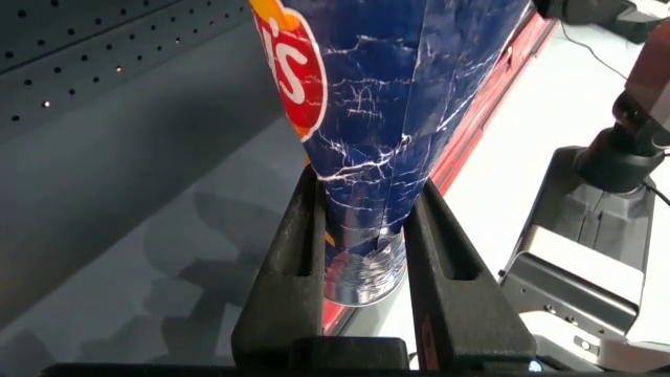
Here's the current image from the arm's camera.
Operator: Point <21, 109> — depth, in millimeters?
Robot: 289 millimeters
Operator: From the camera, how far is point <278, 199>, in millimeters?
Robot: 304 millimeters
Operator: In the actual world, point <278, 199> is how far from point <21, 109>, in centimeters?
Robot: 23.2 centimeters
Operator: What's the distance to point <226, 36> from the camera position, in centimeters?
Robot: 42.6 centimeters
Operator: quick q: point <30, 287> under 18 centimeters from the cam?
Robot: no
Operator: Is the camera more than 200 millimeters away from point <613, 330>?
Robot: yes
